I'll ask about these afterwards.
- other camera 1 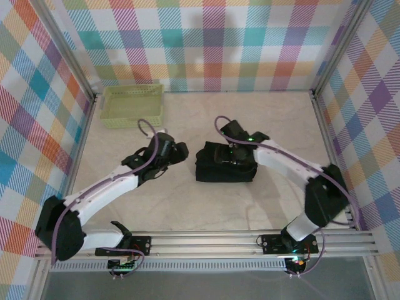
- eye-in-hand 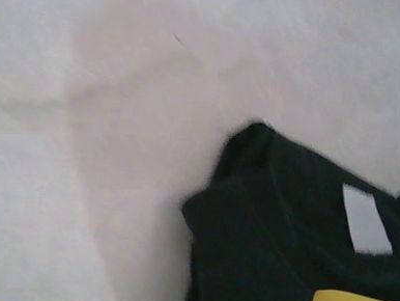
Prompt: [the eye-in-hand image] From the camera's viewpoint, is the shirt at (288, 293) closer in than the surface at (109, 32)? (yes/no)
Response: Yes

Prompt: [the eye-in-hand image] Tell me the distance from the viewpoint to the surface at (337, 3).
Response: The depth is 16.7 inches.

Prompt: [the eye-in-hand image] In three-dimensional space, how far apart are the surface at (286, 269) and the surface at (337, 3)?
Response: Straight line: 11.8 inches.

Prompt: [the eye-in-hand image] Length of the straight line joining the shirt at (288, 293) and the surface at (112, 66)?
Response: Close to 7.0 inches.

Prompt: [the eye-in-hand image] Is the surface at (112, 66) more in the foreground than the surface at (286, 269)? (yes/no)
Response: No

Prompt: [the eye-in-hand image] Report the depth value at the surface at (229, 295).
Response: Roughly 8.6 inches from the viewpoint.

